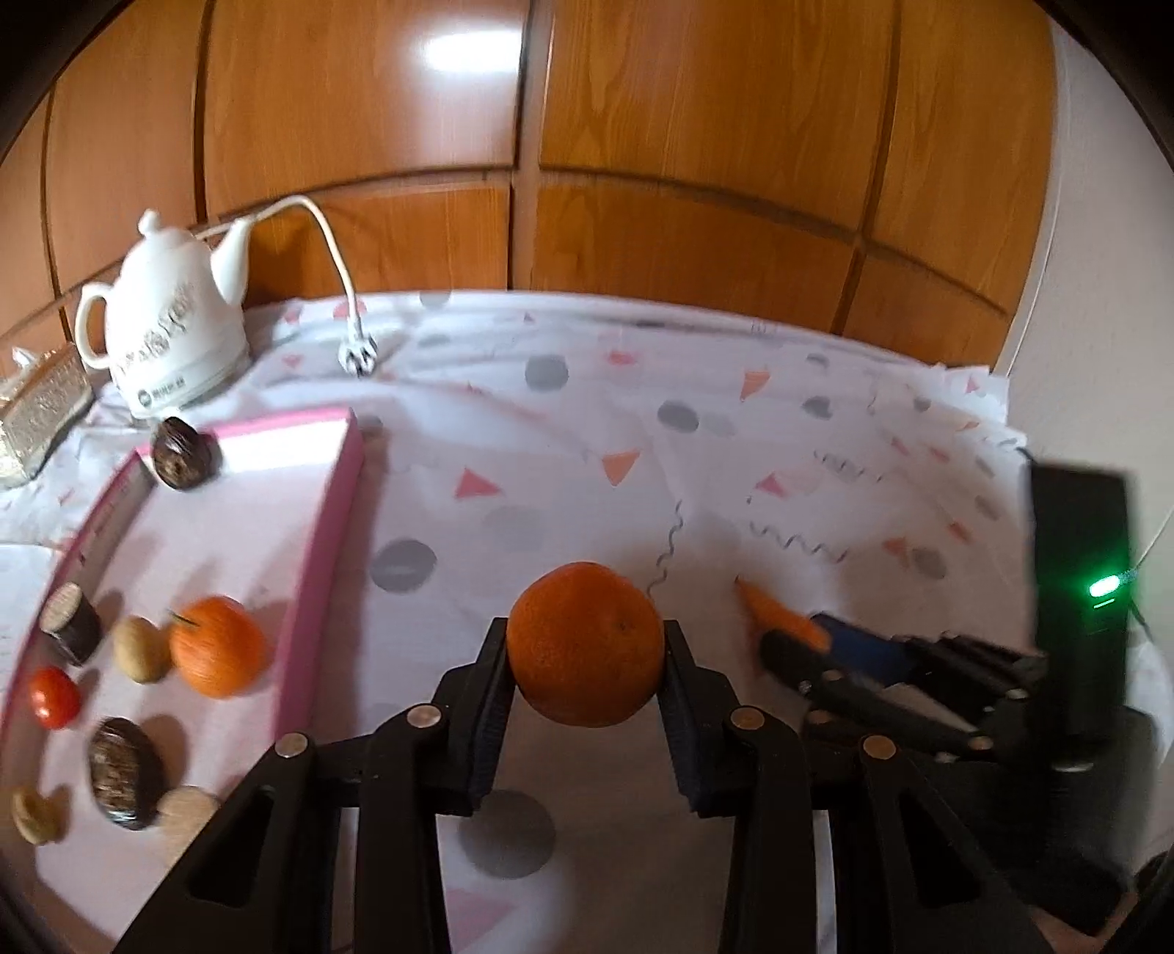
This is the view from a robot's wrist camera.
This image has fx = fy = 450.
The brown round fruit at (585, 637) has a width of 37 mm.
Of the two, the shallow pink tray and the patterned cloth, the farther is the patterned cloth.
